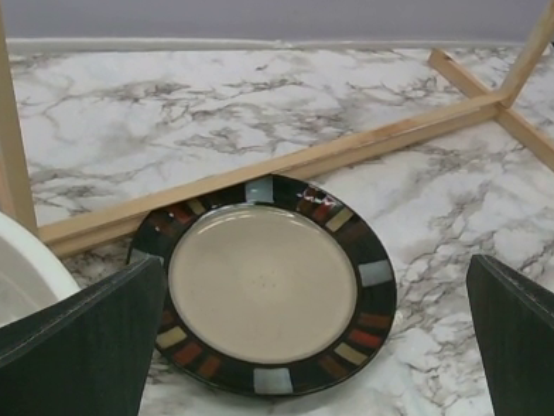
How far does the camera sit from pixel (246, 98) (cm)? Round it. 66
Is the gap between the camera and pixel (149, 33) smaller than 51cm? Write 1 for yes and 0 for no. 0
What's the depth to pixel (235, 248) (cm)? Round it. 49
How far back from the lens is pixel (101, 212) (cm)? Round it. 46
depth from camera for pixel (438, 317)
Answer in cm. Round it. 49
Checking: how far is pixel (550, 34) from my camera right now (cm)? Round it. 63
